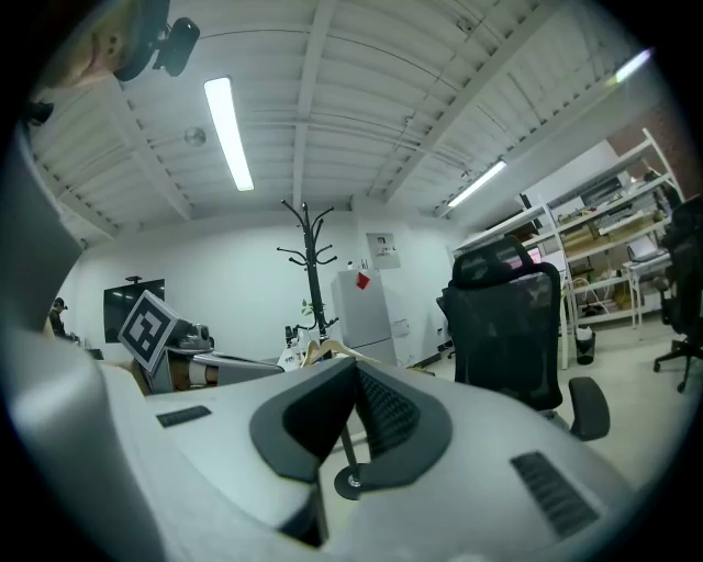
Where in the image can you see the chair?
[509, 328]

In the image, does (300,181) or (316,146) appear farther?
(300,181)

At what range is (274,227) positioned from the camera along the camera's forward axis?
2211mm

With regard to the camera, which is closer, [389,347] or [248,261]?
[389,347]

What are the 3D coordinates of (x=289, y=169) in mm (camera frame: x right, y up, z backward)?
(-815, 1404, -1806)

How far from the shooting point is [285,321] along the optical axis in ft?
6.483

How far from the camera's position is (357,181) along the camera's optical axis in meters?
2.282

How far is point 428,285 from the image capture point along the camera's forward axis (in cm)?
266.4

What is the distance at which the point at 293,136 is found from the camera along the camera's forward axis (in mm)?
1373

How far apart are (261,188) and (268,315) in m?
1.745

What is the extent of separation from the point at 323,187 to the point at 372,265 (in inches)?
54.48

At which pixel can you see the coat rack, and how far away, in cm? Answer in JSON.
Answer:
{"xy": [311, 269], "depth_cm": 82.7}

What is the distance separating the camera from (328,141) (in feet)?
5.025

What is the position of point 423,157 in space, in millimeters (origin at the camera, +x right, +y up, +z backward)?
(879, 1545, -1722)

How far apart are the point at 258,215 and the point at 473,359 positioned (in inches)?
111.10

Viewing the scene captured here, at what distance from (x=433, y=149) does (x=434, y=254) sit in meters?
1.820

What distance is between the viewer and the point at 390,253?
2.477 m

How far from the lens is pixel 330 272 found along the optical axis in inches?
90.80

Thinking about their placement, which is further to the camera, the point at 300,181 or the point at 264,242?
the point at 264,242
